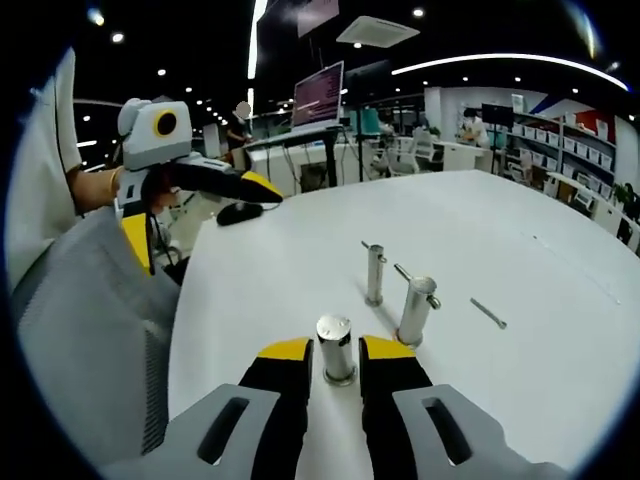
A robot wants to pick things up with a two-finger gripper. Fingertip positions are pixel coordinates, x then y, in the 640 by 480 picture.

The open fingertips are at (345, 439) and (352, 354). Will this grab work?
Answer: No

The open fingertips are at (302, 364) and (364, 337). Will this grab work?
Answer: Yes

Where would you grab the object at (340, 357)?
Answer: [[295, 350], [378, 350]]

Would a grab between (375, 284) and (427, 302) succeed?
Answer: No

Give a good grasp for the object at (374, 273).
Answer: [[360, 292], [390, 263]]

